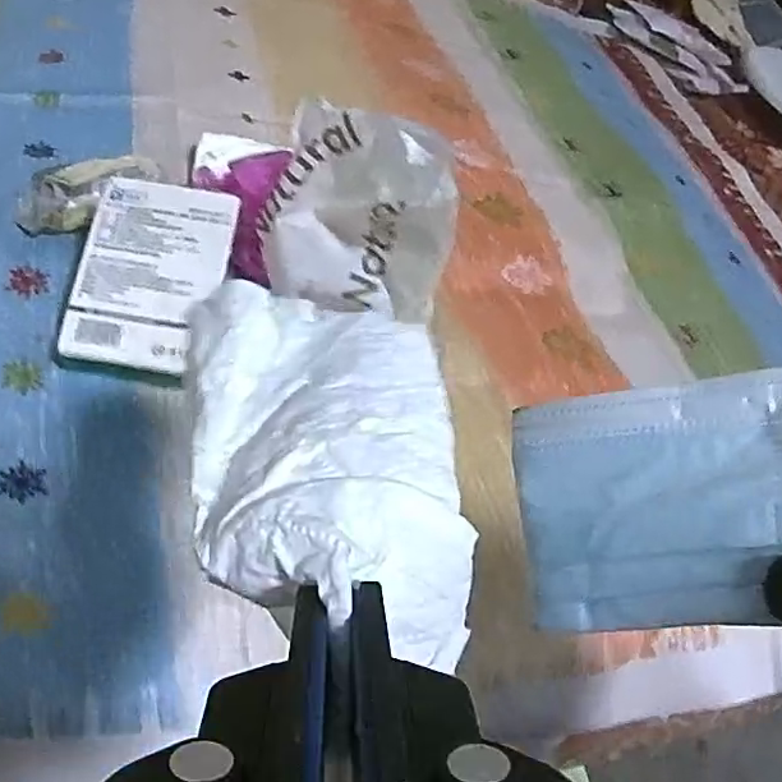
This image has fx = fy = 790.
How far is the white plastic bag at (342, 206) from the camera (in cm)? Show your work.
Real span ≈ 8.6 cm
Edge pixels: (274, 187), (451, 238)
Span in pixels = sqrt((451 - 274)^2 + (238 - 187)^2) = 184 px
Distance = focal length * real span / span in pixels = 790 * 8.6 / 184 = 36.9 cm
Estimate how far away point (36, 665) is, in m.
0.275
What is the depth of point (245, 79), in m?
0.561
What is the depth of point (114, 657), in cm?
28.8
